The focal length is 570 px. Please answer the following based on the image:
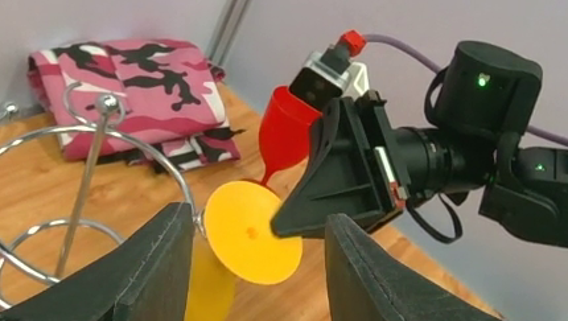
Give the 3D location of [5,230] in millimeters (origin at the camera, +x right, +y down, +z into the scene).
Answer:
(-295, 74, 590)

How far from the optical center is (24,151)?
0.682 m

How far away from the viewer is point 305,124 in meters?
0.683

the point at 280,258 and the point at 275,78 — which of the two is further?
the point at 275,78

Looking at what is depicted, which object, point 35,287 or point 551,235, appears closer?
point 551,235

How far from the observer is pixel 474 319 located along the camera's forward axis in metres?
0.080

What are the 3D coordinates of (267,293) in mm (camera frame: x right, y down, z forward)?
(-21, 159, 685)

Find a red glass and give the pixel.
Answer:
(289, 123)

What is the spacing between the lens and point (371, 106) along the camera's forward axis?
1.440 ft

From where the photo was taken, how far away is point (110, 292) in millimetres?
86

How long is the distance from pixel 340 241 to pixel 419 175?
0.342 metres

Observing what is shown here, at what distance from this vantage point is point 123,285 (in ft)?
0.296

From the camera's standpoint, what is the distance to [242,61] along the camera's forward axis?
1.040 m

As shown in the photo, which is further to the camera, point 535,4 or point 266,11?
point 266,11

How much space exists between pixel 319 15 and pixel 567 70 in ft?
1.237

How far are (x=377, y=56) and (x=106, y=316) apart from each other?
0.858 meters

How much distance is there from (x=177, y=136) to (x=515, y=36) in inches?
18.84

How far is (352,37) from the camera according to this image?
0.483 metres
